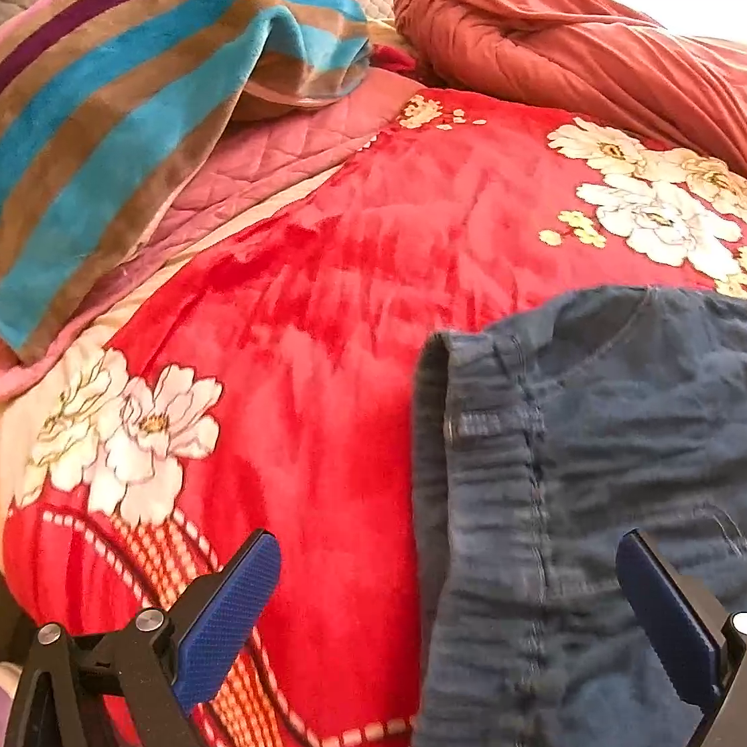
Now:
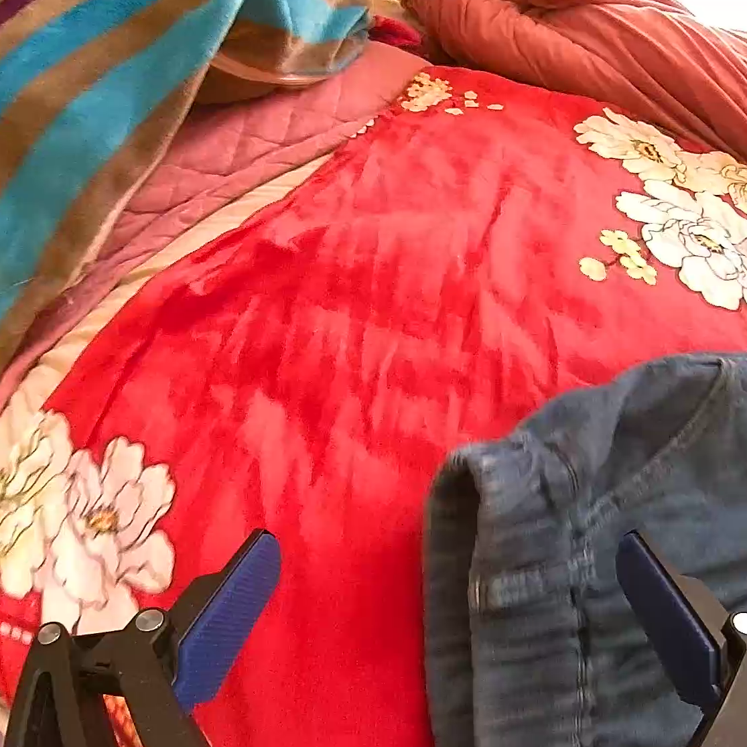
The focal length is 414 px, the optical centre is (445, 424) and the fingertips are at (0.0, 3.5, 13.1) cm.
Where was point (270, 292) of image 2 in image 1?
[299, 261]
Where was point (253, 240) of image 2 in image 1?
[284, 224]
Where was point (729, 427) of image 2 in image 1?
[657, 333]
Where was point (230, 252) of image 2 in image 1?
[264, 234]
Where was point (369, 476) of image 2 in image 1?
[374, 370]
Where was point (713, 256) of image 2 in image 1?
[662, 228]
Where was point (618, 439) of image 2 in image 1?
[561, 339]
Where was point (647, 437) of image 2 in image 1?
[586, 342]
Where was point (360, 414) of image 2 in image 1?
[368, 333]
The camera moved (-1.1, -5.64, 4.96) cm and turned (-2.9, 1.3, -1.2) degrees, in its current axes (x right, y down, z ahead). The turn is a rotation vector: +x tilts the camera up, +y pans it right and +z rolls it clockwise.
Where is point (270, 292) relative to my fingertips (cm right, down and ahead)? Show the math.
Match in image 1: (299, 261)
Lens distortion: too large to triangulate
Depth by eye ≈ 19.2 cm
Right of the camera ≈ -9.0 cm
Down from the camera ≈ -6.8 cm
From the fingertips = (right, down, depth) − fingertips = (-9.0, -6.8, 19.2) − (0.0, 3.5, 13.1) = (-9.0, -10.3, 6.1) cm
Is that point where the fingertips would close? no
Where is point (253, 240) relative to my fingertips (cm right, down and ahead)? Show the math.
Match in image 1: (284, 224)
Lens distortion: too large to triangulate
Depth by eye ≈ 20.1 cm
Right of the camera ≈ -10.9 cm
Down from the camera ≈ -10.5 cm
From the fingertips = (right, down, depth) − fingertips = (-10.9, -10.5, 20.1) − (0.0, 3.5, 13.1) = (-10.9, -14.0, 7.0) cm
Is that point where the fingertips would close? no
